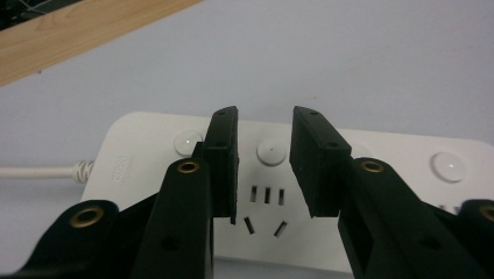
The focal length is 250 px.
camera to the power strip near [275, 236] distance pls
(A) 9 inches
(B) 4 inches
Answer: (B) 4 inches
